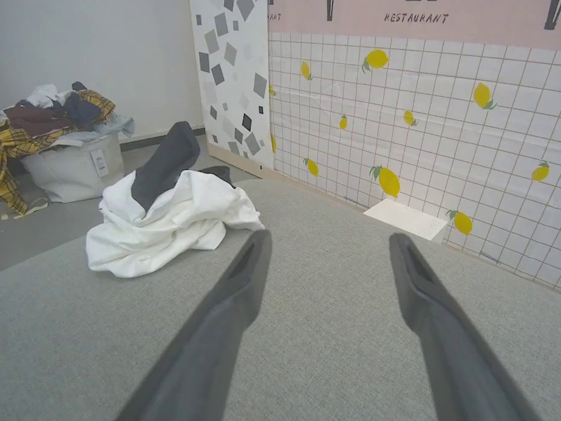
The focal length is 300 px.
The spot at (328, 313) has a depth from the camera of 29.1cm.
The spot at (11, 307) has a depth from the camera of 34.4cm.
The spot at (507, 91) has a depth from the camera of 63.9cm.
